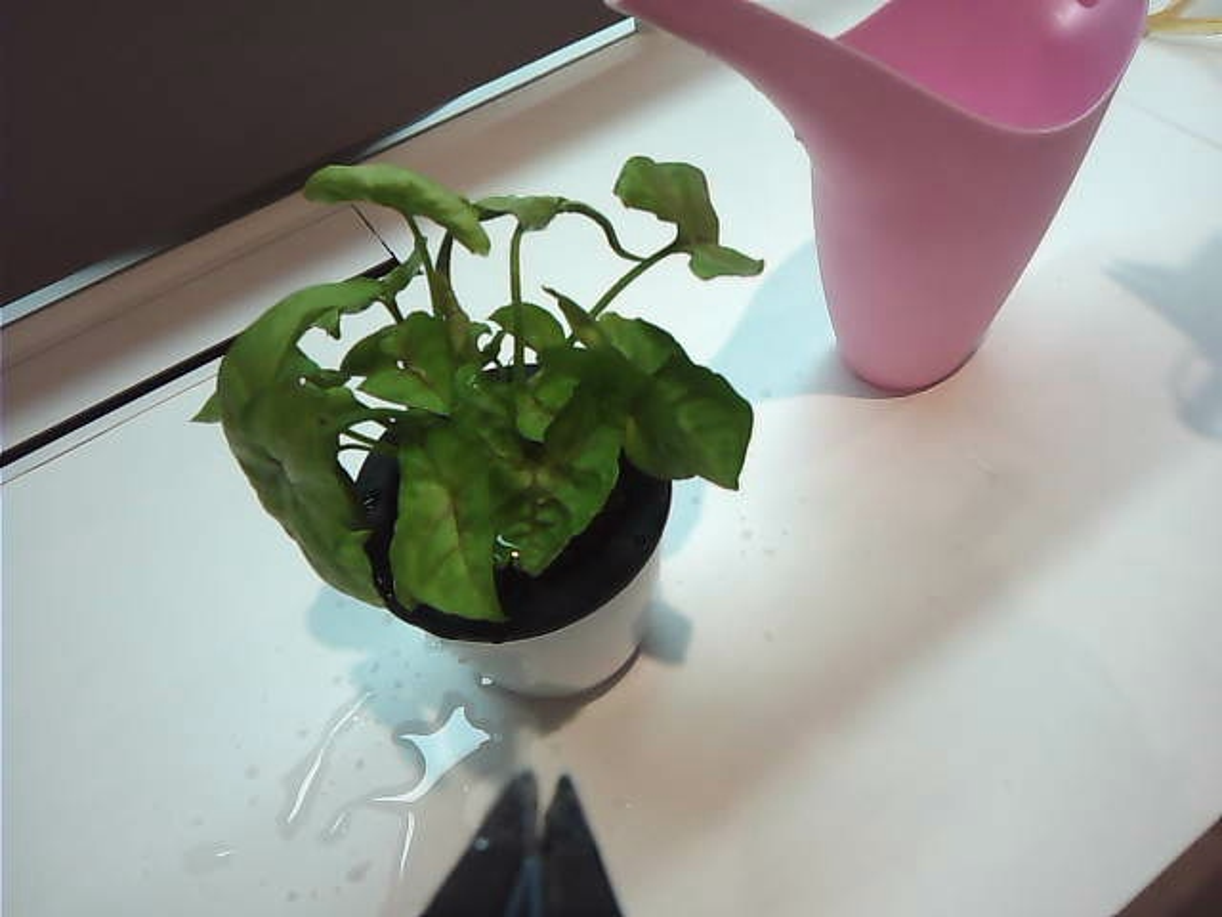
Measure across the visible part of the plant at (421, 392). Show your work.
Actual size ~ 15.0 cm
Endpoints: (212, 398), (727, 384)
Apparent size = sqrt((727 - 212)**2 + (398 - 384)**2) = 515 px
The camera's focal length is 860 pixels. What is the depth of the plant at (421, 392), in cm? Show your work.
Distance from the camera = focal length * actual size / apparent size = 860 * 15.0 / 515 = 25.0 cm
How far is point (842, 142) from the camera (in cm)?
35.3
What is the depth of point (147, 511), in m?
0.53
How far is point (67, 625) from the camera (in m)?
0.49
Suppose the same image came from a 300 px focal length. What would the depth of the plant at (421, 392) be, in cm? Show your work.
Distance from the camera = focal length * actual size / apparent size = 300 * 15.0 / 515 = 8.7 cm
